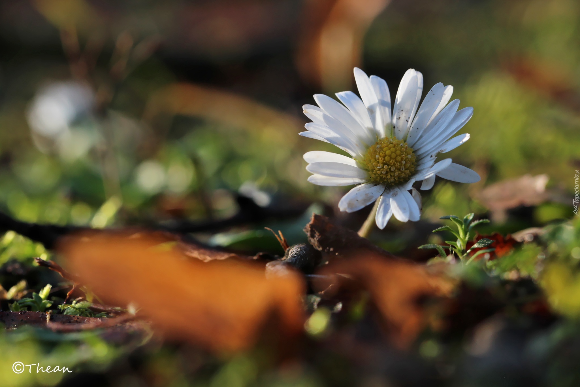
(1) check: width of the white daisy flower at (387, 144) < 1 cm? Return JSON.
Solution: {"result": false}
